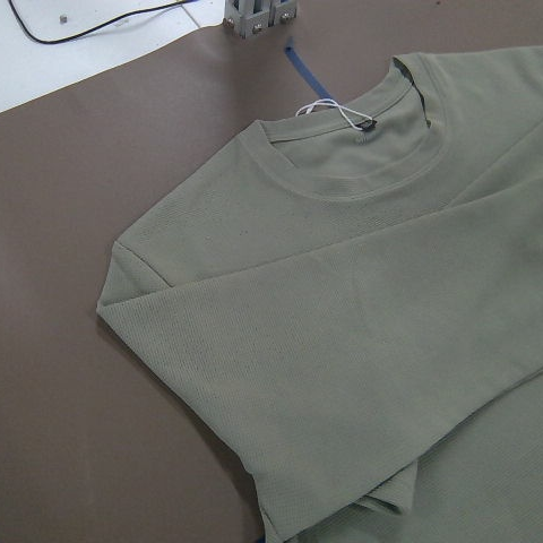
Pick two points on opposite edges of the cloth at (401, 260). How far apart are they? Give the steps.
Physical size ≈ 27.9 cm
Edges: (296, 118), (501, 394)
Apparent size = √((501 − 296)² + (394 − 118)²) = 344 px
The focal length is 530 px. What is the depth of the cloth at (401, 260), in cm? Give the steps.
Depth = focal length × physical size ÷ apparent size = 530 × 27.9 ÷ 344 = 43.0 cm
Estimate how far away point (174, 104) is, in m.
0.466
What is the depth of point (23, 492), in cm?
32.8
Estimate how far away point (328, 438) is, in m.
0.350
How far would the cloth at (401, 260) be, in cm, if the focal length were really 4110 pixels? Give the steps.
Depth = focal length × physical size ÷ apparent size = 4110 × 27.9 ÷ 344 = 333.3 cm
